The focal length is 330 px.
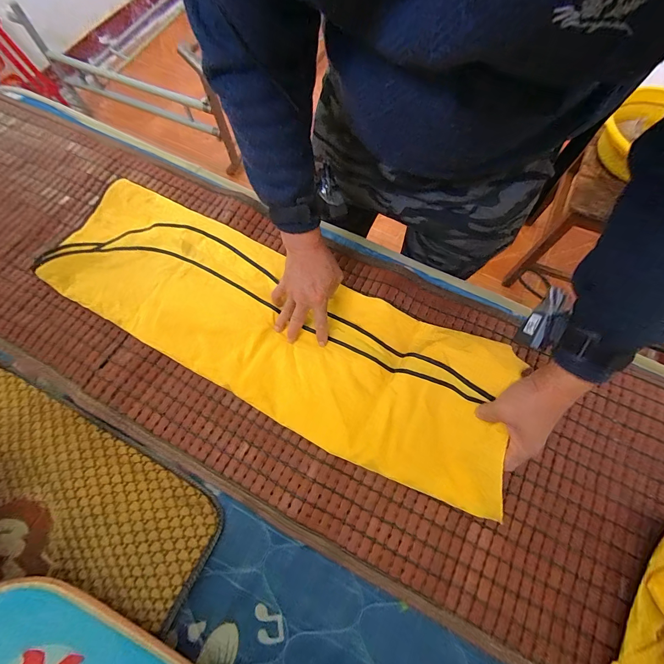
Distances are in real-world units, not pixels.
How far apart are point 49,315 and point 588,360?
0.809m

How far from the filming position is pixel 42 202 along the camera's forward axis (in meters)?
0.668

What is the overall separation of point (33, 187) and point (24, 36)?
142.8 centimetres

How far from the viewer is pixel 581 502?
1.571ft

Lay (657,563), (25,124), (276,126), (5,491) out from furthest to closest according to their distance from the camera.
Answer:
(25,124)
(5,491)
(657,563)
(276,126)

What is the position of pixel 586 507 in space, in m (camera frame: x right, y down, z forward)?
(0.371, 0.256, 0.475)

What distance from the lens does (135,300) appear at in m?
0.574

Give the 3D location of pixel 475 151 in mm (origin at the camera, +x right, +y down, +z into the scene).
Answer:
(164, -207, 374)

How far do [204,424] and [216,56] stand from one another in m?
0.471

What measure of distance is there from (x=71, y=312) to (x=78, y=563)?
39.7 centimetres

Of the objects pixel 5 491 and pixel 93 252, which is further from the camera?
pixel 93 252

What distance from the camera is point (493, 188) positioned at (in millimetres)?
488

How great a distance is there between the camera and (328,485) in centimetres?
48.6

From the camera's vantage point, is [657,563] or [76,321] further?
[76,321]

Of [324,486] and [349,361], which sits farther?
[349,361]

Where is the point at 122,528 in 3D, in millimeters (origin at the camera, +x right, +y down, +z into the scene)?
(-284, 267, 443)

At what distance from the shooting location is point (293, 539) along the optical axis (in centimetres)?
47.2

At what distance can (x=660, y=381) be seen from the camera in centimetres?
53.5

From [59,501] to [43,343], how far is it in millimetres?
268

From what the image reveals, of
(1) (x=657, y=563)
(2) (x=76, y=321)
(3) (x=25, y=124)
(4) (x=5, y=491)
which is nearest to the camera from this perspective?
(1) (x=657, y=563)

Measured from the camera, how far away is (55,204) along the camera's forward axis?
2.190 ft

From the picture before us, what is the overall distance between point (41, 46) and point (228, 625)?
2244 mm

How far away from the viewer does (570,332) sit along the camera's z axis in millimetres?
345
